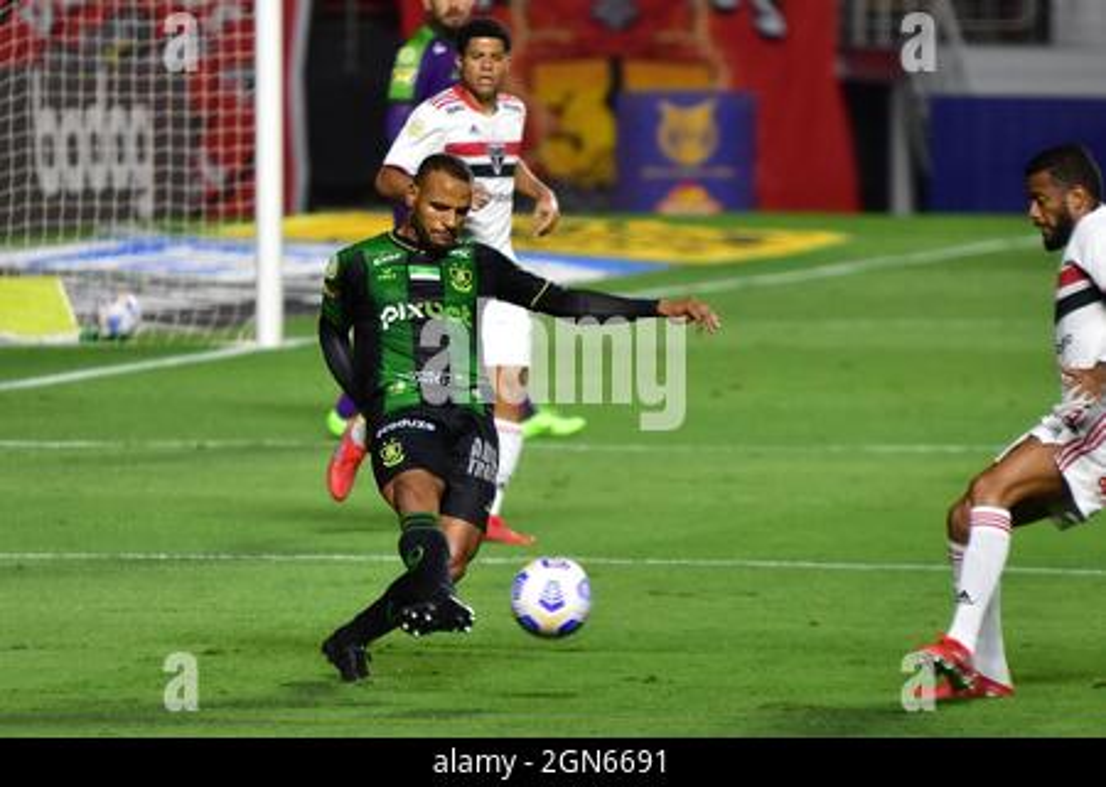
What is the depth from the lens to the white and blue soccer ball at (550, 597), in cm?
1081.2
